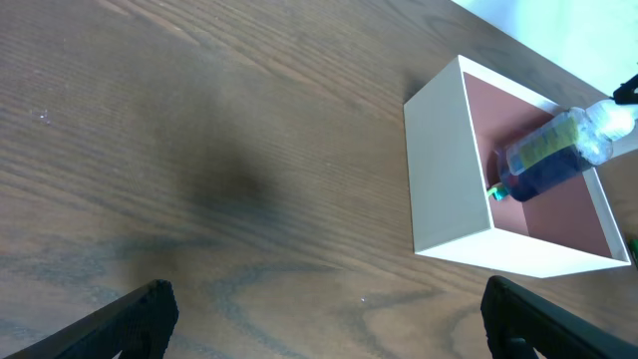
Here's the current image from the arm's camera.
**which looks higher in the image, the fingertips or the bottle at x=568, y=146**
The bottle at x=568, y=146

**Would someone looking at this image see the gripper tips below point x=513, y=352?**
No

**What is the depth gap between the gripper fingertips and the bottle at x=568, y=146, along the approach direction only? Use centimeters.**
25.8cm

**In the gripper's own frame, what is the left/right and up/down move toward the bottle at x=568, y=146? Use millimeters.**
Right by 268mm; down by 48mm

